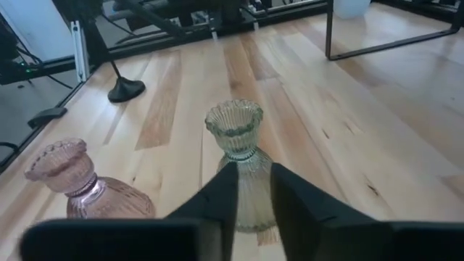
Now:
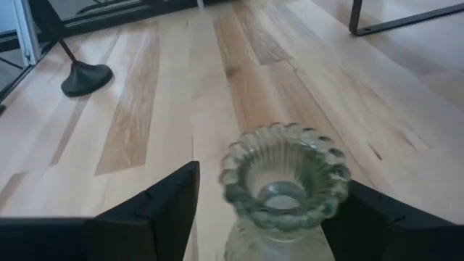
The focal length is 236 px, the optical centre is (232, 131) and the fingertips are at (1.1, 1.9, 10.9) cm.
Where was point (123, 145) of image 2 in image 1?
[154, 132]
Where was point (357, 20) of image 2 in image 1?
[330, 48]
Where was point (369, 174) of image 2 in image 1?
[318, 146]
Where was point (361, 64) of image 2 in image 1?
[329, 80]
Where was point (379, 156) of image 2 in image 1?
[327, 136]
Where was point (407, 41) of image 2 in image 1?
[366, 64]
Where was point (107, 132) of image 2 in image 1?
[142, 124]
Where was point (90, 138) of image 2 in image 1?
[130, 128]
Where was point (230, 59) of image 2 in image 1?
[234, 76]
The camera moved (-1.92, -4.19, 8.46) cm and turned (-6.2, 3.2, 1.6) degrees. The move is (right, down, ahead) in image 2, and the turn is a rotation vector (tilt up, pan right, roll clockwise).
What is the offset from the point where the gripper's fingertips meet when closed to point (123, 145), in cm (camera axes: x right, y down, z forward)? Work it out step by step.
In image 1: (154, 132)
Lens distortion: small
With the camera's turn undone = (154, 132) rotated by (6.2, -3.2, -1.6) degrees = (138, 109)
Shift in y = 109 − 145 = -36 px
Pixels from centre = 109 − 131 = -22 px
Depth = (focal length × move down − pixels from centre × move ahead) ÷ shift = (236 × (-4.19) − (-22) × 8.46) ÷ (-36) = (-988.84 − (-186.12)) ÷ (-36) = -802.72 ÷ (-36) = 22.3 cm
Right of the camera = (x − centre x) × depth ÷ focal length = (123 − 232) × 22.3 ÷ 236 = -10.3 cm
Down from the camera = (y − centre y) × depth ÷ focal length = (145 − 131) × 22.3 ÷ 236 = 1.3 cm
From the fingertips = (right, down, depth) − fingertips = (-10.3, 1.3, 22.3) − (1.1, 1.9, 10.9) = (-11.4, -0.6, 11.4) cm
Between the fingers? no
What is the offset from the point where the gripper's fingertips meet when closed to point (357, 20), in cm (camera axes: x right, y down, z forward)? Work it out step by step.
In image 1: (330, 48)
Lens distortion: small
With the camera's turn undone = (330, 48) rotated by (6.2, -3.2, -1.6) degrees = (316, 18)
Shift in x = 316 − 357 = -41 px
Pixels from centre = 316 − 232 = 84 px
Depth = (focal length × move right − pixels from centre × move ahead) ÷ shift = (236 × (-1.92) − 84 × 8.46) ÷ (-41) = (-453.12 − 710.64) ÷ (-41) = -1163.76 ÷ (-41) = 28.4 cm
Right of the camera ≈ 15.3 cm
Down from the camera ≈ -13.4 cm
From the fingertips = (right, down, depth) − fingertips = (15.3, -13.4, 28.4) − (1.1, 1.9, 10.9) = (14.2, -15.3, 17.5) cm
Between the fingers? no
